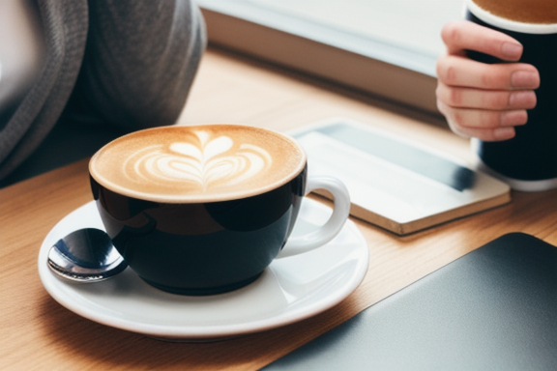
Operator: Based on this photo, what's the distance between the coffee cup rim at [202, 197] and the white saucer at [224, 309] (centimeters)? Use a full sentence.
Robot: The coffee cup rim at [202, 197] and the white saucer at [224, 309] are 6 centimeters apart.
Operator: Compute the real length of the ceramic mug at [207, 204]. Measure in centimeters. Use a full sentence.
Robot: Along its longest axis, the ceramic mug at [207, 204] measures 12 centimeters.
Operator: Compute the real length of the white saucer at [224, 309]. Measure in centimeters. Use a full sentence.
Robot: End to end, the white saucer at [224, 309] spans about 15 centimeters.
Operator: What's the actual width across the silver spoon at [85, 256] (centimeters)? Tell me briefly.
Robot: Edge to edge, the silver spoon at [85, 256] spans 3 centimeters.
Operator: Need the coffee cup rim at [202, 197]'s length. Measure in centimeters. Use a full sentence.
Robot: The true length of the coffee cup rim at [202, 197], not its pixel size, is 10 centimeters.
